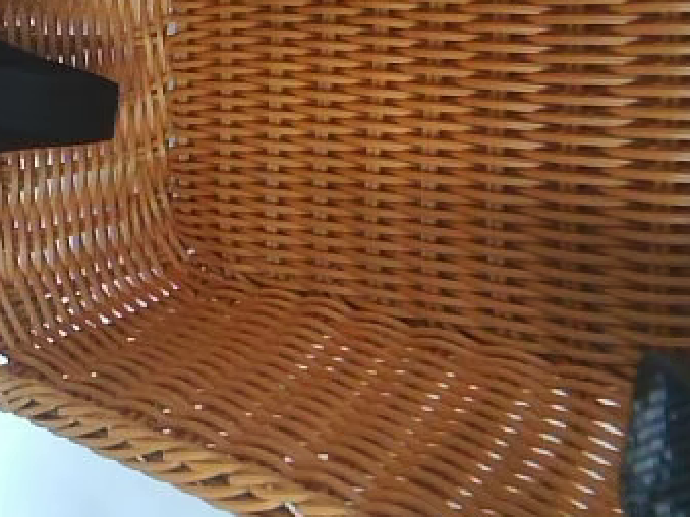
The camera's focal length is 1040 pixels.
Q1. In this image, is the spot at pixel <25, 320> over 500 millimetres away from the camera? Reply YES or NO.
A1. NO

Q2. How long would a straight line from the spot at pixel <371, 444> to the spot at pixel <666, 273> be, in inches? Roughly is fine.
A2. About 3 inches

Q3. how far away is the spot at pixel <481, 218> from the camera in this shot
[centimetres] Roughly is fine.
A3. About 30 centimetres

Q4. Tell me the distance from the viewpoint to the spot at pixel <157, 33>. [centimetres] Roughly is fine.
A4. About 37 centimetres

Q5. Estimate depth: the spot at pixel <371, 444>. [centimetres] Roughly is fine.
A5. About 28 centimetres

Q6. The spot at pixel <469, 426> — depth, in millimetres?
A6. About 278 millimetres

